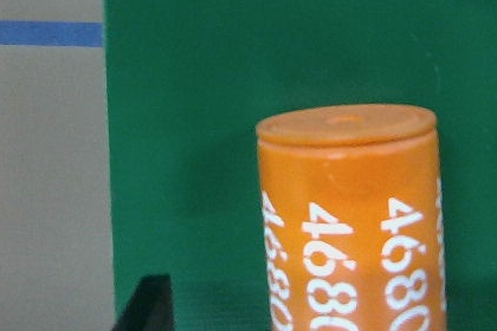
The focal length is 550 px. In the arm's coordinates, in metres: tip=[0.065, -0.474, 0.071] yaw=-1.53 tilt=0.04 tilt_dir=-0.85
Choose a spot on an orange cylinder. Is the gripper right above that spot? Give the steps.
Orange cylinder: pixel (352, 201)
Where the gripper would land: (335, 284)
Offset right in the image ≈ 0.001 m
Offset up in the image ≈ 0.035 m
Image right, in the arm's axes = (cos(yaw), sin(yaw)) = (cos(-1.53), sin(-1.53)) = (0.041, -0.999)
Image up, in the arm's axes = (-sin(yaw), cos(yaw)) = (0.999, 0.041)
Move = offset right × image right + offset up × image up = 0.001 × (0.041, -0.999) + 0.035 × (0.999, 0.041) = (0.035, 0.000) m
Goal = tip + move = (0.065, -0.474) + (0.035, 0.000) = (0.100, -0.474) m
Length of the move = √(0.035² + 0.000²) = 0.035 m
Lined up (within 0.02 m)? 0.035 ≥ 0.02, so no
